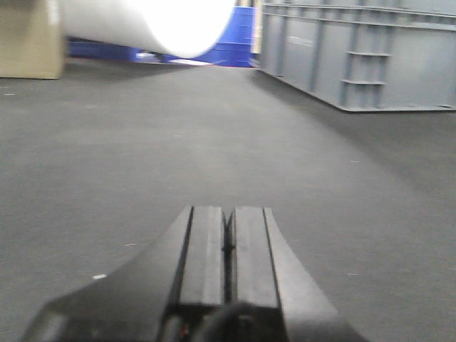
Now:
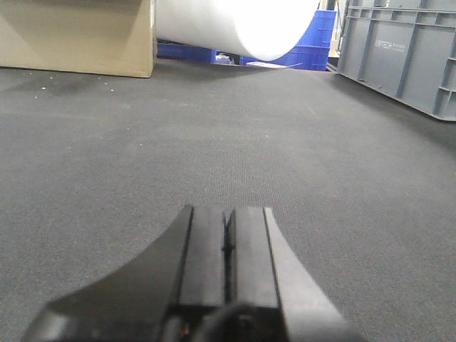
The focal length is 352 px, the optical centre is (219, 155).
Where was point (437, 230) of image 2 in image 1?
[331, 219]
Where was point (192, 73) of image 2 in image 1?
[107, 73]
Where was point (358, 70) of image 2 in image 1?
[275, 65]
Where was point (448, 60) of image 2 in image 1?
[348, 54]
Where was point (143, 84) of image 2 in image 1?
[49, 86]
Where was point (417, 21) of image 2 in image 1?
[320, 17]
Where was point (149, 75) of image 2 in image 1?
[56, 76]
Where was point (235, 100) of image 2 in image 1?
[150, 99]
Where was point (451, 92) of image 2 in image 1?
[354, 84]
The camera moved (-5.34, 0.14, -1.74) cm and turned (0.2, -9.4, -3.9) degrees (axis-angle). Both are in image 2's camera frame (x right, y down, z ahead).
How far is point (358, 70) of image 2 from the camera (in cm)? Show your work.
In image 1: (275, 65)
Lens distortion: small
With the camera's turn undone = (275, 65) rotated by (-0.2, 9.4, 3.9) degrees = (343, 69)
Disparity in x = 343 - 358 = -15 px
Pixels from centre = 343 - 219 = 124 px
Depth = (focal length * move right - pixels from centre * move ahead) / disparity = (352 * (-5.34) - 124 * (-1.74)) / (-15) = (-1879.68 - (-215.76)) / (-15) = -1663.92 / (-15) = 110.9 cm
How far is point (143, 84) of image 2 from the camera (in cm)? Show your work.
In image 1: (49, 86)
Lens distortion: small
With the camera's turn undone = (49, 86) rotated by (-0.2, 9.4, 3.9) degrees = (120, 83)
Disparity in x = 120 - 143 = -23 px
Pixels from centre = 120 - 219 = -99 px
Depth = (focal length * move right - pixels from centre * move ahead) / disparity = (352 * (-5.34) - (-99) * (-1.74)) / (-23) = (-1879.68 - 172.26) / (-23) = -2051.94 / (-23) = 89.2 cm
